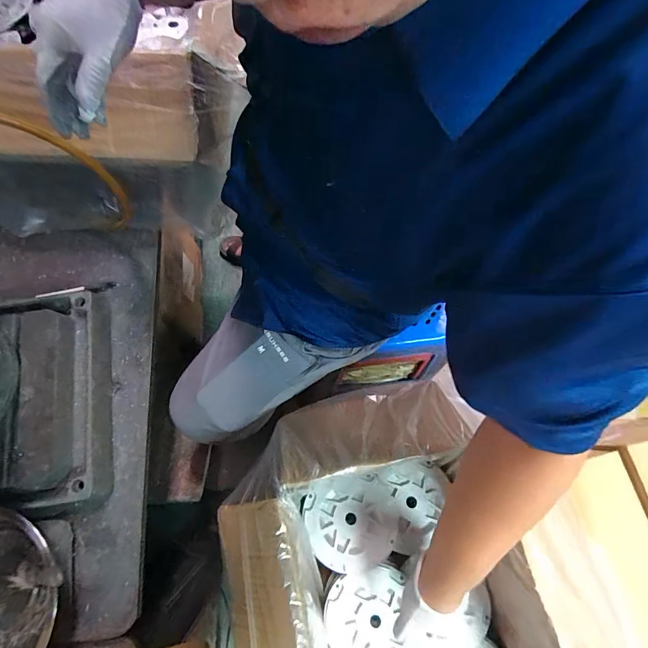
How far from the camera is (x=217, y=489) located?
102.8 centimetres

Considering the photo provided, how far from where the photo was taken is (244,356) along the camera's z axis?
19.95 inches

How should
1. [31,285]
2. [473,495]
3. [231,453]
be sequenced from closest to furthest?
[473,495] < [31,285] < [231,453]

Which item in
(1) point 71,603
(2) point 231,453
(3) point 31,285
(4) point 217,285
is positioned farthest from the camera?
(4) point 217,285

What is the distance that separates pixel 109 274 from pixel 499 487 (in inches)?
25.12

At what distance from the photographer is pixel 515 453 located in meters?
0.355

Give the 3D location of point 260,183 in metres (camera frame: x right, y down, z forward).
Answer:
(-0.062, -0.134, 0.356)

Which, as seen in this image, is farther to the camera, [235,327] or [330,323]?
[235,327]

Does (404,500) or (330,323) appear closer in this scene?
(330,323)

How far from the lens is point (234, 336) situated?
0.541 m

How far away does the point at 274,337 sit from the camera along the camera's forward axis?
0.500 metres

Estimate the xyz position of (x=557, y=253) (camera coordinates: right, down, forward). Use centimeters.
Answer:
(10.1, -3.0, 16.8)

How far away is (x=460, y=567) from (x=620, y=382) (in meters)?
0.246

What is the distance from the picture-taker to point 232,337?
0.543 m

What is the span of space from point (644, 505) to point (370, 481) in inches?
19.13

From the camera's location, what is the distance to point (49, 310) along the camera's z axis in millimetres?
520

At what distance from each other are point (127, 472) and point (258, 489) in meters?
0.209

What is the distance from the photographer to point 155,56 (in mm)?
477

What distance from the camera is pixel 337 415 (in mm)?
515

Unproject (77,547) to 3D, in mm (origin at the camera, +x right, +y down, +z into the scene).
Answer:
(-342, 309, 483)

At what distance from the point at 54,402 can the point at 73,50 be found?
40.4 cm

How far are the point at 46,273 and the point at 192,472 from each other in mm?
479

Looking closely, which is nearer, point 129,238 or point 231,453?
point 129,238
